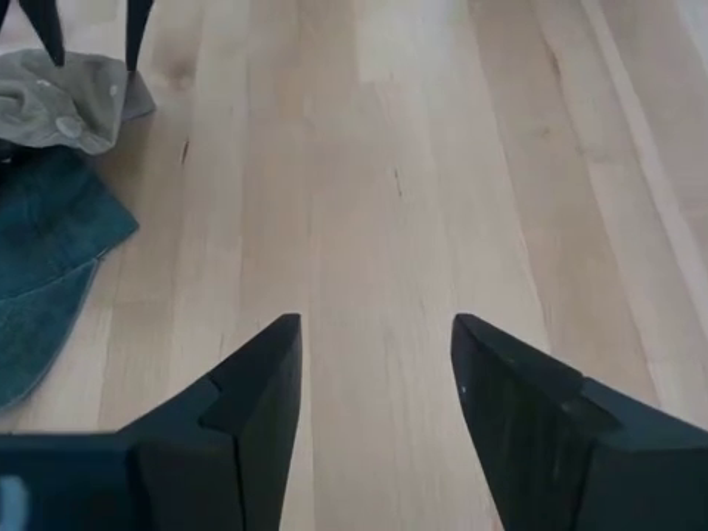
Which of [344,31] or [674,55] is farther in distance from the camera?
[344,31]

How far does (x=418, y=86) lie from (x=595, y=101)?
12.4 centimetres

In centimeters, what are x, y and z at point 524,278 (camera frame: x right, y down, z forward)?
(10.3, 0.8, 29.9)

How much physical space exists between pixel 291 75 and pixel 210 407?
1.229 feet

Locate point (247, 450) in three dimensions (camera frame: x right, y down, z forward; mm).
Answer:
(-14, 25, 63)

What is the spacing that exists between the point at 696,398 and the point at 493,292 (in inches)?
4.52

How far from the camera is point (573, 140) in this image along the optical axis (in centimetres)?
33.2

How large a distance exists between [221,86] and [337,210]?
6.51 inches

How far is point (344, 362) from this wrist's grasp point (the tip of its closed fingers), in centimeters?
18.8

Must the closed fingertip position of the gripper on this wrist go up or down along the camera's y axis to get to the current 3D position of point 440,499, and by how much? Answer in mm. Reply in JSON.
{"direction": "down", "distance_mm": 105}

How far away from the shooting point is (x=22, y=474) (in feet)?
0.113

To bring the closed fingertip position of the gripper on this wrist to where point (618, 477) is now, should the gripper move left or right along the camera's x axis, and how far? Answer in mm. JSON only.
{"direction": "right", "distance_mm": 21}

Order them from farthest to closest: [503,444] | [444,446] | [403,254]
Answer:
[403,254]
[444,446]
[503,444]

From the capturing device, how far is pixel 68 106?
322 mm

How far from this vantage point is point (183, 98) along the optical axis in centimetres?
40.2

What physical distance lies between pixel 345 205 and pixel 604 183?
168 mm

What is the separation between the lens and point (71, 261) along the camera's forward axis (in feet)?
1.075

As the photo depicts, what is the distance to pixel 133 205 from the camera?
0.364 m

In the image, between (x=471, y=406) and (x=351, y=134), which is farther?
(x=351, y=134)

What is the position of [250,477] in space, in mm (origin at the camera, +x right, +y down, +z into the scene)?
(-14, 29, 65)

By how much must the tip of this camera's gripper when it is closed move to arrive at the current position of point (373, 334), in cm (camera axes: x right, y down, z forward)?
(0.8, 2.4, 18.8)

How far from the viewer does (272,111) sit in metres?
0.381

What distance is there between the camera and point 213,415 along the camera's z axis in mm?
63

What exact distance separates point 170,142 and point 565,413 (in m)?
0.386

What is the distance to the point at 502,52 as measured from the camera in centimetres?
37.1

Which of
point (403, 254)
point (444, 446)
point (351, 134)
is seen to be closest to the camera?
point (444, 446)

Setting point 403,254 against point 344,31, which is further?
point 344,31
